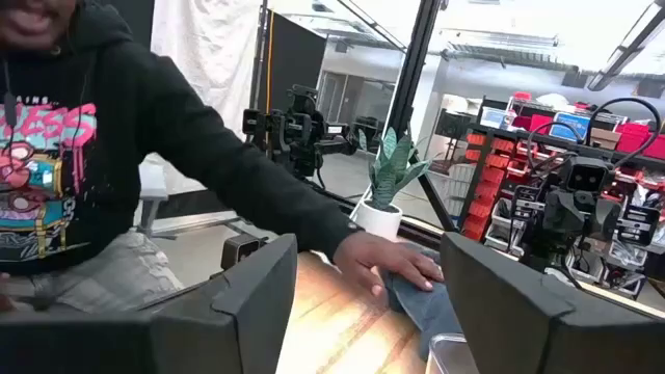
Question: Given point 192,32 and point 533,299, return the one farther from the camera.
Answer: Point 192,32.

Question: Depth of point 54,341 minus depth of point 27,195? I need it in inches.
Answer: -18.5 inches.

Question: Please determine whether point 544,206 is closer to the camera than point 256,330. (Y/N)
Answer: N.

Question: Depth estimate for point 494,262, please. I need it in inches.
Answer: 3.2 inches.

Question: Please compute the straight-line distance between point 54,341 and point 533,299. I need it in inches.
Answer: 2.9 inches.

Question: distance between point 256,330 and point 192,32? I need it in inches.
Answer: 97.8 inches.

